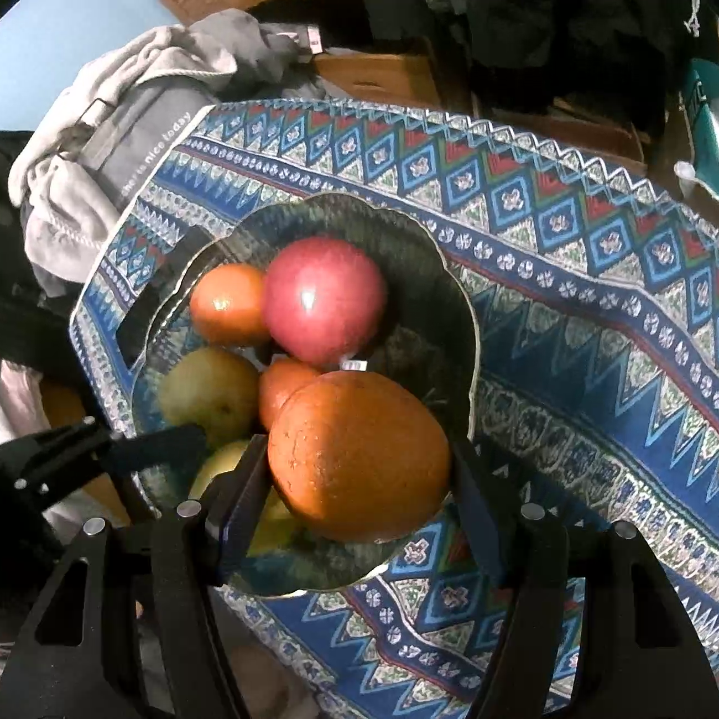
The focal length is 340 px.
[request] Set the gripper width for the large dark red apple at (323,290): how wide is it? Give it in mm.
[reply] 67 millimeters
[request] Along the viewing direction, how far away is the smaller orange at (228,298)? Give it in mm.
[reply] 202 millimeters
